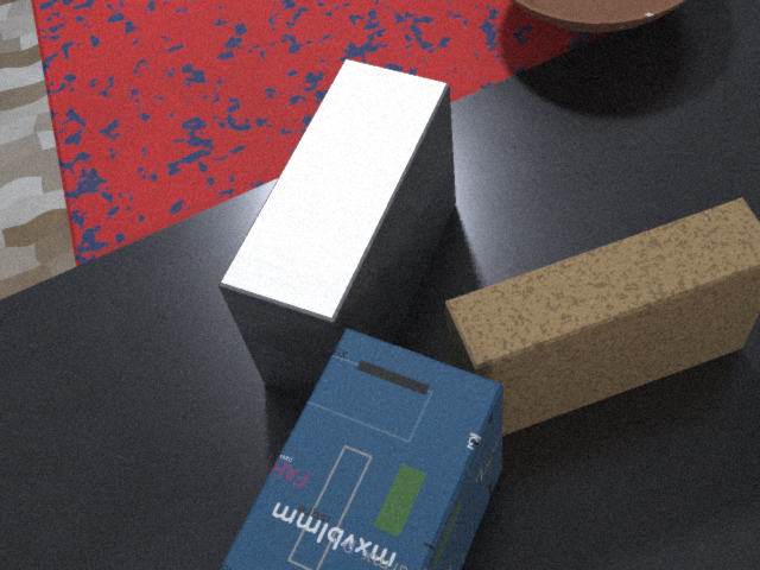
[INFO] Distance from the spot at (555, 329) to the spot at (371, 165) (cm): 6.8
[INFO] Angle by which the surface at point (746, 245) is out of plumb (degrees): 90
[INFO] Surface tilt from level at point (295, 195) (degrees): 0
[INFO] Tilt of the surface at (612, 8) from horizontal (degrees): 0
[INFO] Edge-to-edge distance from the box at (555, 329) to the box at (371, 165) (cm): 2.2
